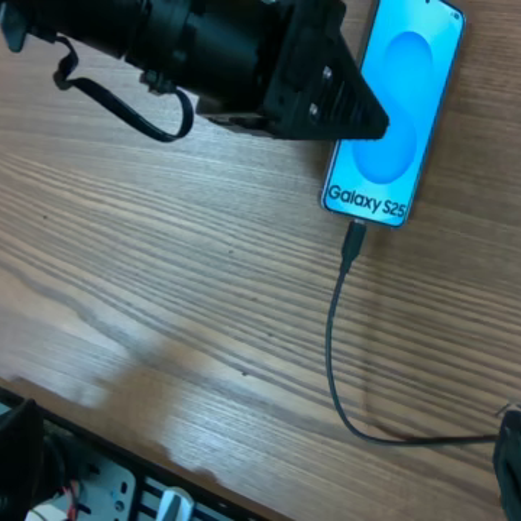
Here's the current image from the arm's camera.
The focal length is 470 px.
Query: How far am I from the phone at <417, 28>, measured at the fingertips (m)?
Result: 0.29 m from the fingertips.
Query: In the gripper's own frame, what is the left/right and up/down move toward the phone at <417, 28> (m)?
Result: Move the gripper 0.09 m to the right and 0.08 m up.
